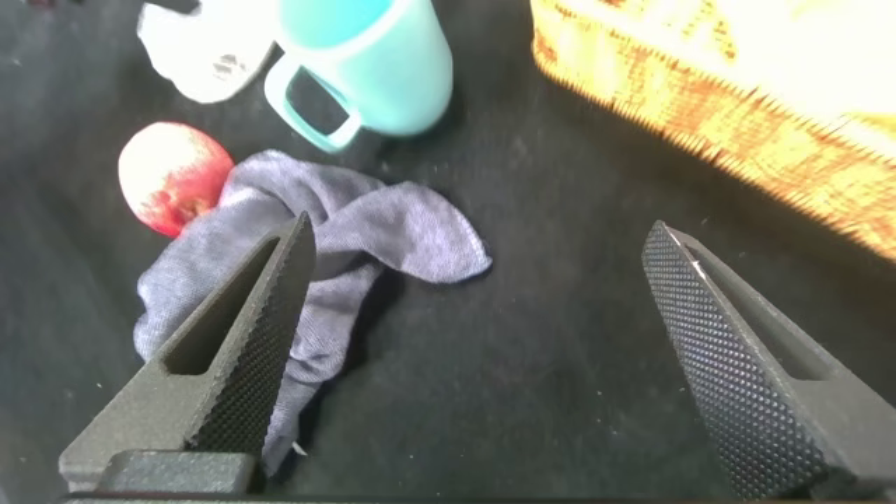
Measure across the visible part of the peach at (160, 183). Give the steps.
Actual span ≈ 6.6 cm
Edge pixels: (133, 211), (208, 136)
Span in pixels = √((208 - 133)² + (211 - 136)²) = 106 px
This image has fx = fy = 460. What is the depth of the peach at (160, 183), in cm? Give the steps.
Distance = focal length × actual span / span in pixels = 460 × 6.6 / 106 = 28.6 cm
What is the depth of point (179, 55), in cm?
34.9
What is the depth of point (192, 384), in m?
0.074
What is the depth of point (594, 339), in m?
0.237
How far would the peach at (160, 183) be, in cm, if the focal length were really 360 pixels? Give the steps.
Distance = focal length × actual span / span in pixels = 360 × 6.6 / 106 = 22.4 cm
